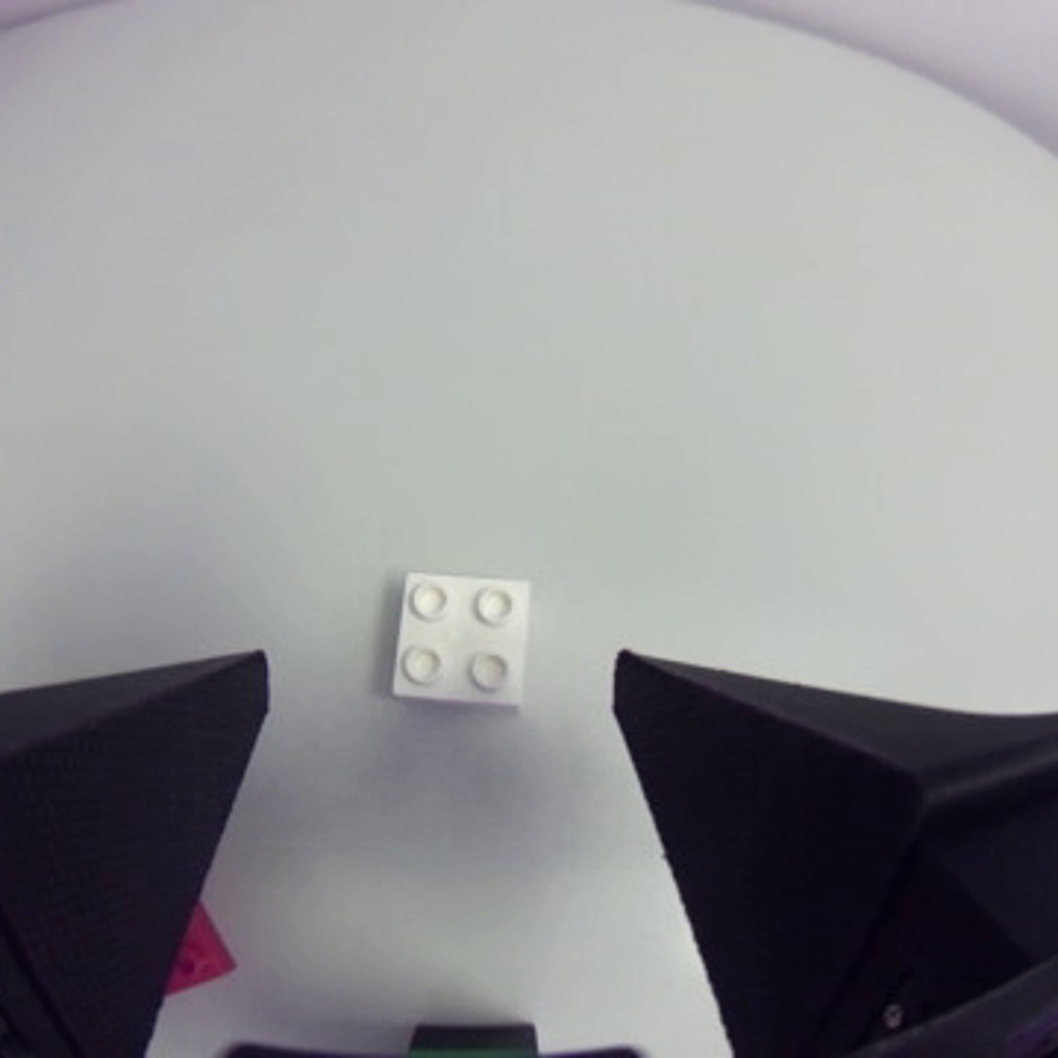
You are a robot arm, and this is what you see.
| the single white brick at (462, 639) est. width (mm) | 32 |
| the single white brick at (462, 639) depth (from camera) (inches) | 6 |
